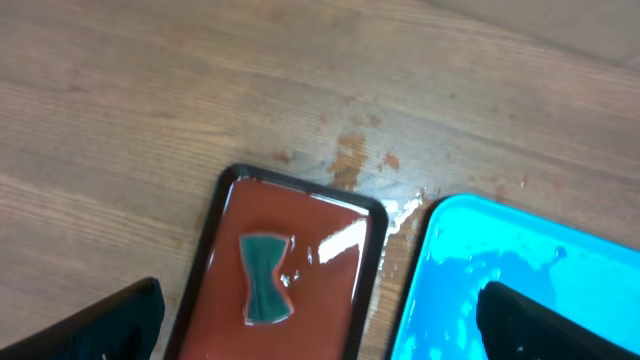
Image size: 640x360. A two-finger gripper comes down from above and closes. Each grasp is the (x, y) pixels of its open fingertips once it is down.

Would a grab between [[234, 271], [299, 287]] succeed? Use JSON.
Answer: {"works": true}

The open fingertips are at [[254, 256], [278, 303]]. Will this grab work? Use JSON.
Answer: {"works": false, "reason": "too_narrow"}

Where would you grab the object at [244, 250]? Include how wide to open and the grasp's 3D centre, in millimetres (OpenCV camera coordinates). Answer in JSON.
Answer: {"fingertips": [[236, 277], [291, 272]], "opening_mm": 60, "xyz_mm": [-63, 104, 358]}

